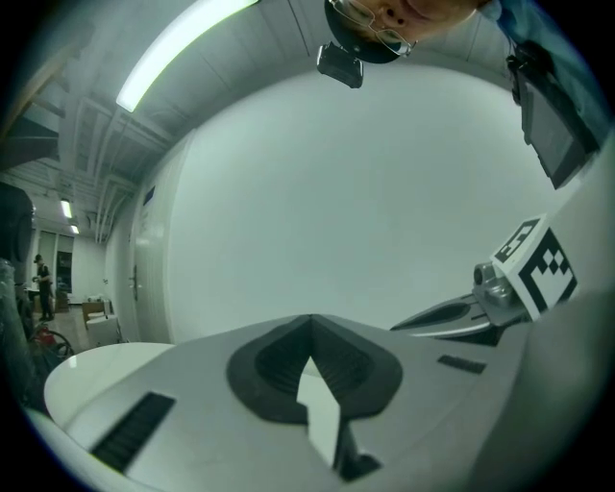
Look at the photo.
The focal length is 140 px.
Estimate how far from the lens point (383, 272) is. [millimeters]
288 millimeters.
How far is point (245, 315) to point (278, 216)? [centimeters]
29 centimeters.
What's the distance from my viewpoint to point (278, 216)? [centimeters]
37 centimeters.
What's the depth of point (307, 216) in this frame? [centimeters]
35 centimeters.
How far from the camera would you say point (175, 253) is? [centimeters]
49 centimeters.
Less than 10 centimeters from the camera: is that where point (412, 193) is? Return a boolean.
False
